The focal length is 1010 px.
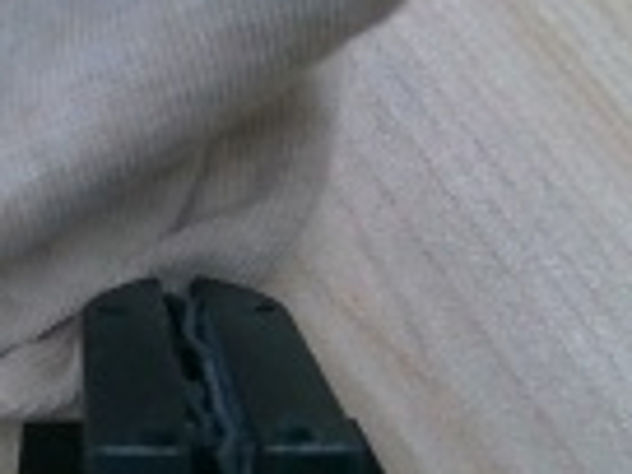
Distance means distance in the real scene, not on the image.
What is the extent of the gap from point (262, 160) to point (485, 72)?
0.160 ft

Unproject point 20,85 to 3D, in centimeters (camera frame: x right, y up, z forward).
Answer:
(-2.4, 1.3, 8.2)

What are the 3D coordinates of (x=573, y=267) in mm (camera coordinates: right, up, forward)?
(28, -4, 124)

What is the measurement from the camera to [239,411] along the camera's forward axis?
6.8cm

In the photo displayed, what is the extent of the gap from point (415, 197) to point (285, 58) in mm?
47

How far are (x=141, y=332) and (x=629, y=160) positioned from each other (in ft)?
0.239

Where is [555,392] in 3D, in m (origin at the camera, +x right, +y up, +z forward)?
(0.025, -0.017, 0.119)

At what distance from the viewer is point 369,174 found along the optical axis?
0.124m

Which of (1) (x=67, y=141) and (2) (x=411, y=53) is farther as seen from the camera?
(2) (x=411, y=53)

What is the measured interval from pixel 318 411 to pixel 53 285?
0.028 metres

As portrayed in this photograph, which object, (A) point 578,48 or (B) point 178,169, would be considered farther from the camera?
(A) point 578,48

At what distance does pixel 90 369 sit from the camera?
71mm

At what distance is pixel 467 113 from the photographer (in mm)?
128

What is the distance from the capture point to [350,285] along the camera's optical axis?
11.9 centimetres

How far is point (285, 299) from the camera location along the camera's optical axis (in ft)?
0.387

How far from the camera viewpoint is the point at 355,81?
0.128 meters

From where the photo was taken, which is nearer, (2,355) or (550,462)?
(2,355)

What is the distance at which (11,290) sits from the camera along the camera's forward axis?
0.082m

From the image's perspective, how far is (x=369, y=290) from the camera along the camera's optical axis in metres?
0.120
